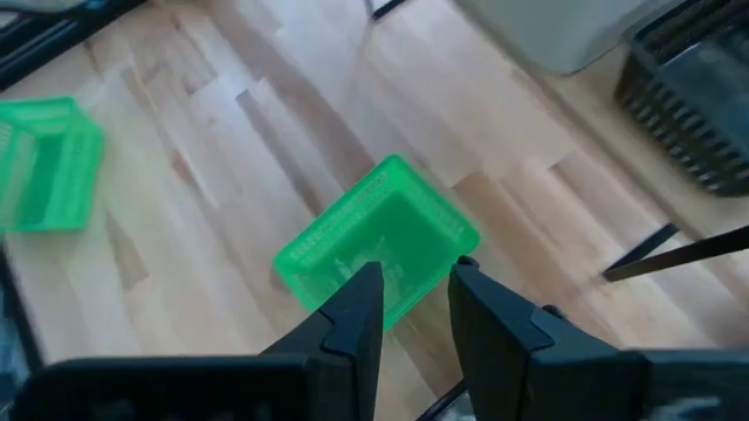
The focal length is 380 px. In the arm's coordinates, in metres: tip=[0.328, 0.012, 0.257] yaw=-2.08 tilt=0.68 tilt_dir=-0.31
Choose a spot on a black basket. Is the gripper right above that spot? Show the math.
Black basket: at (698, 135)
Where the gripper would land: (437, 316)
Error right in the picture ~ 0.142 m
Error up in the picture ~ 0.082 m
Picture right, in the arm's axes = (cos(yaw), sin(yaw)) = (cos(-2.08), sin(-2.08)) = (-0.487, -0.873)
Picture up, in the arm's axes = (-sin(yaw), cos(yaw)) = (0.873, -0.487)
Move = error right * picture right + error up * picture up = 0.142 * (-0.487, -0.873) + 0.082 * (0.873, -0.487) = (0.002, -0.164) m
New position = tip + move = (0.328, 0.012) + (0.002, -0.164) = (0.330, -0.152) m
Distance to move = sqrt(0.002**2 + (-0.164)**2) = 0.164 m
Lined up (within 0.02 m)? 0.164 >= 0.02, so no
